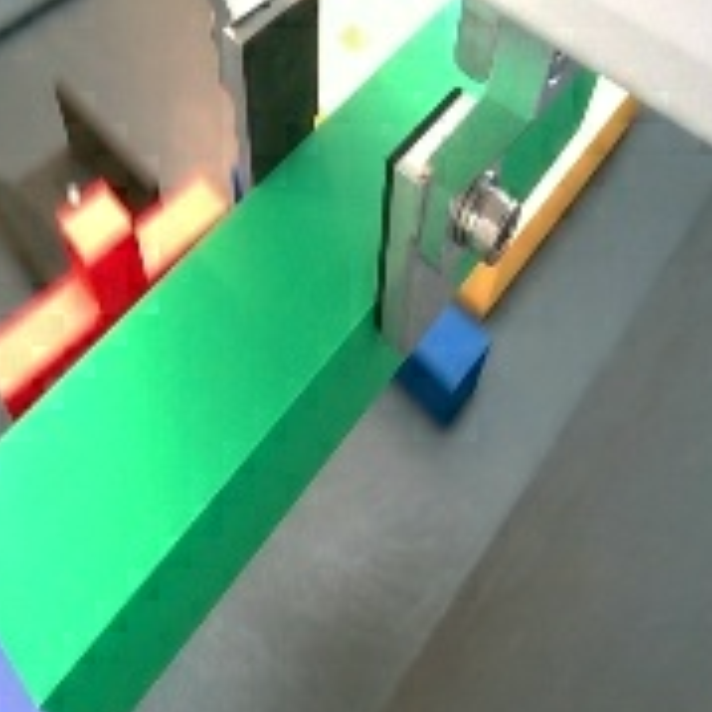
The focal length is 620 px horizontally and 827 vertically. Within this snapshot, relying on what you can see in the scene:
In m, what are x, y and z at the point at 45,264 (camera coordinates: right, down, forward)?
(-0.202, -0.045, 0.390)

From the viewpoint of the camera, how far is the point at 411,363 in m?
0.391

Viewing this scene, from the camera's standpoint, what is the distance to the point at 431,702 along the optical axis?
30.0 centimetres

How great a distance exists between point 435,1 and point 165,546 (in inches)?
19.44

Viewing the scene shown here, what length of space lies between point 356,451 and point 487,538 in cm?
8.7

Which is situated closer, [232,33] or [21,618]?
[21,618]

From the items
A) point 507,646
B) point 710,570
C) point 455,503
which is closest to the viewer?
point 710,570

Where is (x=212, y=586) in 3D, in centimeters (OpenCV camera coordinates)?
(-2.8, 3.4, 12.0)

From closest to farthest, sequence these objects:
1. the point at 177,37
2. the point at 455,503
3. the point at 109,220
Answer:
the point at 109,220 < the point at 455,503 < the point at 177,37

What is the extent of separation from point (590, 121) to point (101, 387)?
0.428 m

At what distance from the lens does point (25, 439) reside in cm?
11.1

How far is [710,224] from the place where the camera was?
480mm

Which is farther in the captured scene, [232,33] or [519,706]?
[519,706]

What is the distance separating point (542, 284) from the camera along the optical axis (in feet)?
1.518

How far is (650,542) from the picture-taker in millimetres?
297

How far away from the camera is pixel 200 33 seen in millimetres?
570

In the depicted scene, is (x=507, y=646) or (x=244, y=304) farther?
(x=507, y=646)

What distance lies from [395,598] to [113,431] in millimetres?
263

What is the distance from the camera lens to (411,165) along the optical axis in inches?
4.19

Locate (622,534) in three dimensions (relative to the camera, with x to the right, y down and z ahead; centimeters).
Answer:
(12.9, 6.6, 31.0)

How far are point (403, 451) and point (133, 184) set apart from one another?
23.6 centimetres

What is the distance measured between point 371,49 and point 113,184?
0.698 feet

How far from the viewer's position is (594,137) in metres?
0.456
